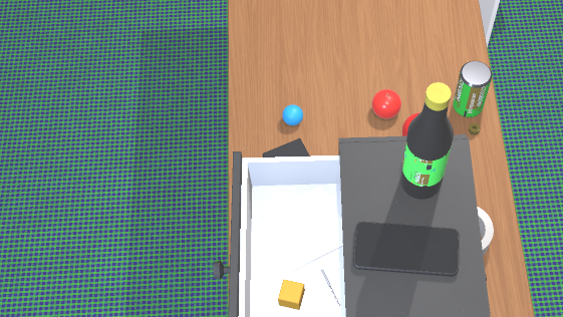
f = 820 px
<question>Do you think the point at 491,231 or the phone at pixel 406,249 is closer to the camera?</question>
<answer>phone at pixel 406,249</answer>
<question>What is the distance between the camera and the block at pixel 291,294? I need it in metres.</question>
<answer>1.19</answer>
<question>Tell me whether the bottle at pixel 428,144 is closer to the camera than the can at pixel 472,88. (Y/N)</question>
<answer>Y</answer>
<question>How much distance separates the camera from the point at 381,101? I need it in metres.</question>
<answer>1.71</answer>
